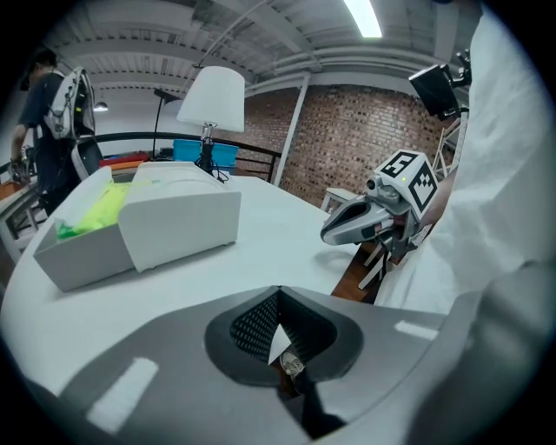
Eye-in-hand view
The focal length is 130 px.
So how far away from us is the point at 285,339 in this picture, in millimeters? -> 102 mm
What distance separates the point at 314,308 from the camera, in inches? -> 2.7 in
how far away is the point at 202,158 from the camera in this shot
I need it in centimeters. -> 38.6 cm
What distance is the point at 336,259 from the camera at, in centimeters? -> 23.3 cm
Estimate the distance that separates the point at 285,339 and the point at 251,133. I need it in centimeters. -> 382.4 cm
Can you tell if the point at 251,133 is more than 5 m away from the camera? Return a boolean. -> false
